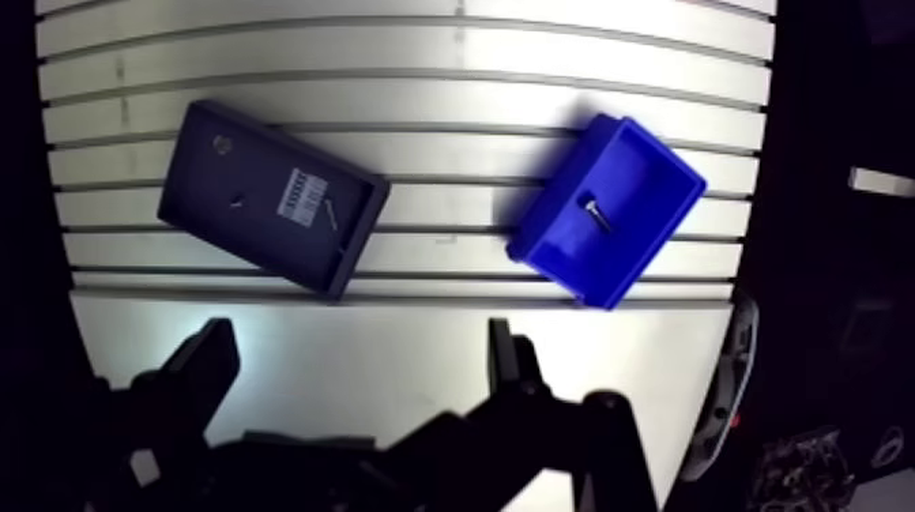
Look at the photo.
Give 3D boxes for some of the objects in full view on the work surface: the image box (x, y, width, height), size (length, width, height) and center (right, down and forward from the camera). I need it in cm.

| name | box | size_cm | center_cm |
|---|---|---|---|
| dark gray plastic tray | [158, 101, 231, 197] | [21.4, 13.8, 2.5] | [-18.4, -5.6, 47.6] |
| blue plastic bin | [508, 114, 197, 195] | [16.6, 11.5, 7.1] | [13.5, -4.1, 46.9] |

